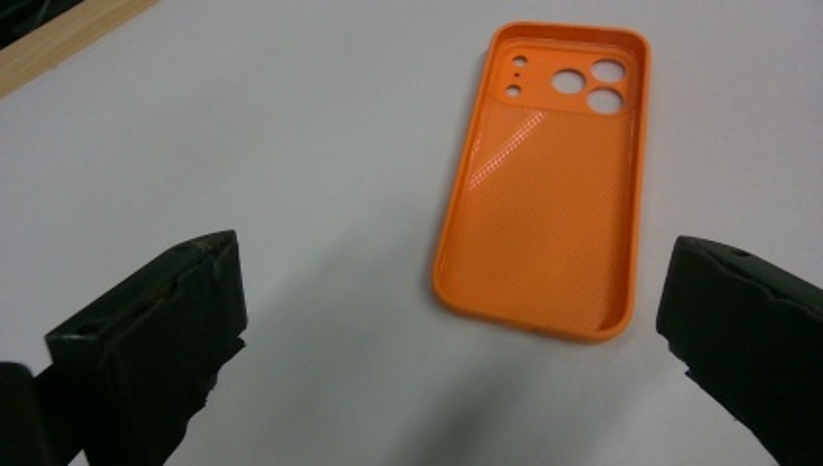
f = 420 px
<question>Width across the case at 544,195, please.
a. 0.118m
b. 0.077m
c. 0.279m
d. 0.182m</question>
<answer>b</answer>
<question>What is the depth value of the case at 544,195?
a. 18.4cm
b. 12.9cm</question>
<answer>a</answer>
